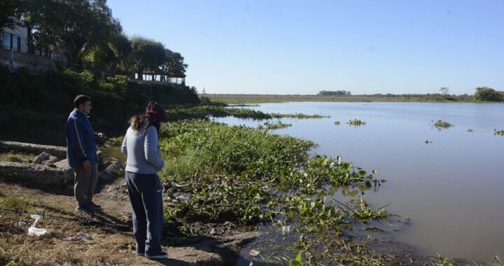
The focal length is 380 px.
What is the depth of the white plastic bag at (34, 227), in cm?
437.5
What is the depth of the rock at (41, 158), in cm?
810.2
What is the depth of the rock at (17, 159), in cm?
794.5
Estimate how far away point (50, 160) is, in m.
7.996
